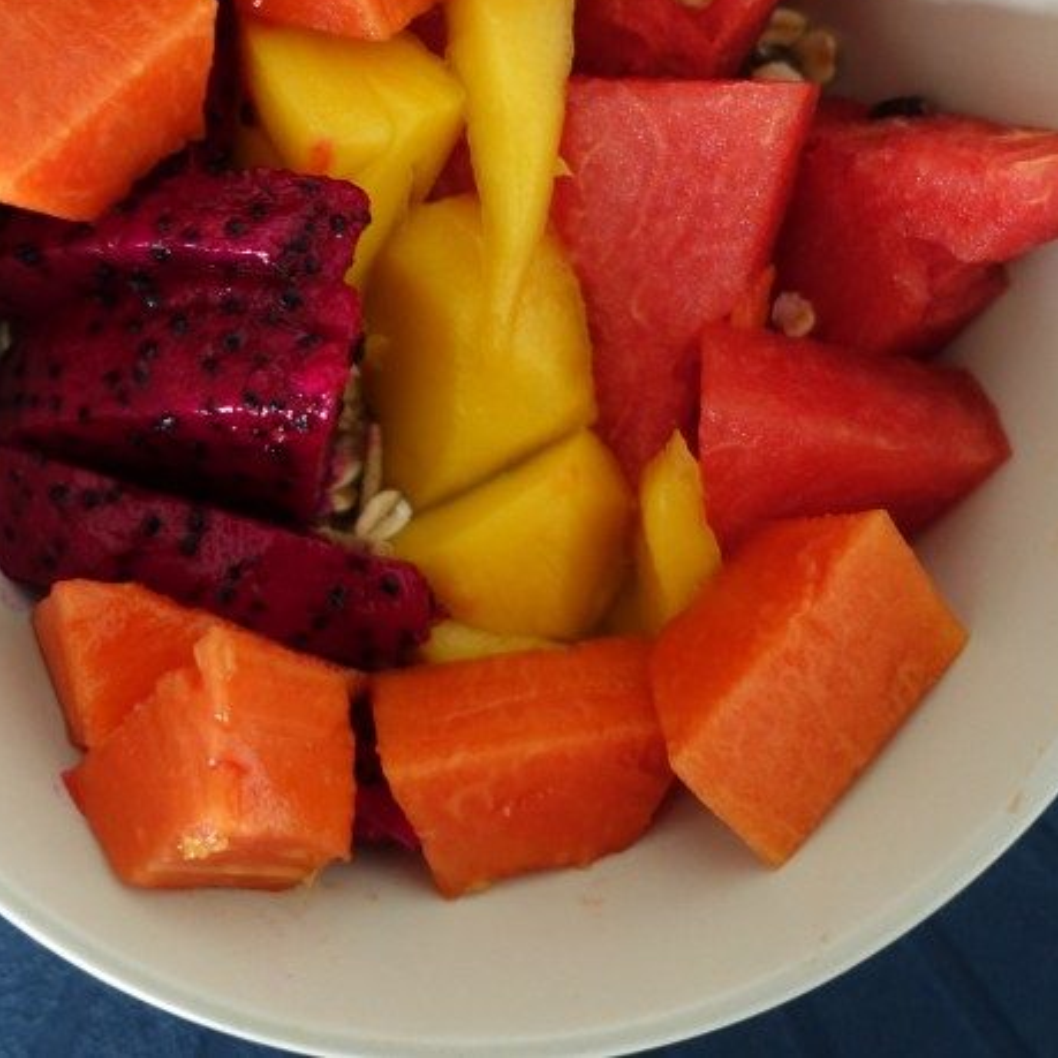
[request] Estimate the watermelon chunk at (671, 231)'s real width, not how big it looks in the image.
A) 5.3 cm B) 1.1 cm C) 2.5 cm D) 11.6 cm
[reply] C)
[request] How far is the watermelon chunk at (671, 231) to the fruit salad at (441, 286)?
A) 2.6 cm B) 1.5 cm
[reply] A)
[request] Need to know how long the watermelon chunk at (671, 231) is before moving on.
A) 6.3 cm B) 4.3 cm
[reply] B)
